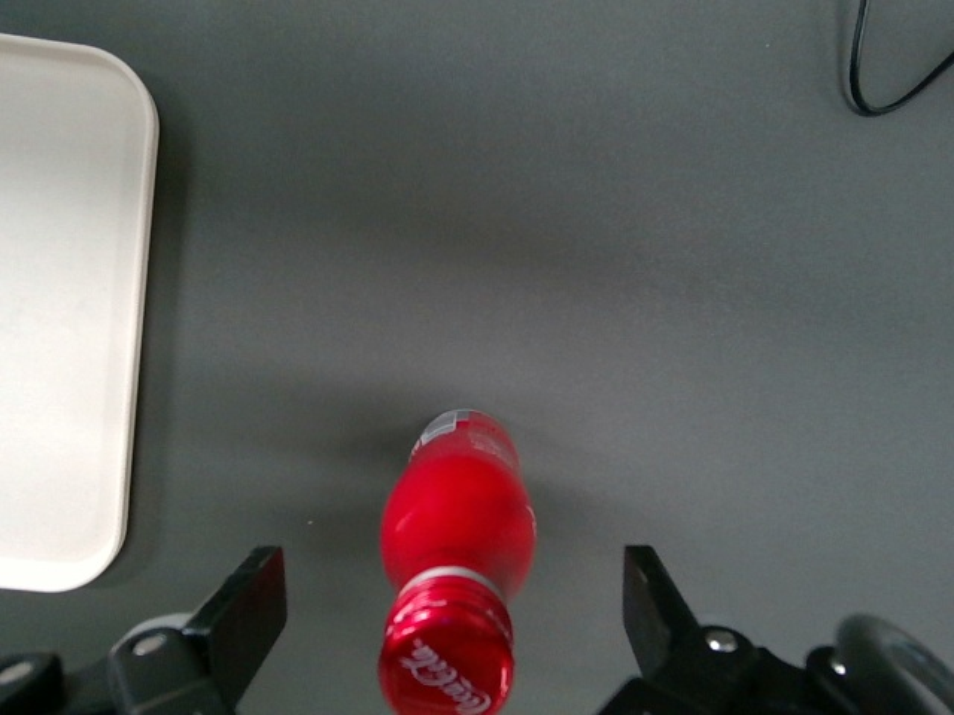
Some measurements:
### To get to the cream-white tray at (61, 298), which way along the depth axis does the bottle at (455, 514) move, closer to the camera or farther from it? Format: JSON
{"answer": "farther"}

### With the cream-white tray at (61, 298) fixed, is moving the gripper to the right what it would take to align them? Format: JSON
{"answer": false}

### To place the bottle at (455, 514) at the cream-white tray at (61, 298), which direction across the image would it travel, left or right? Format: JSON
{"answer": "left"}

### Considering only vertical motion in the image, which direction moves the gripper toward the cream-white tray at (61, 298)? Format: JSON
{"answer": "up"}

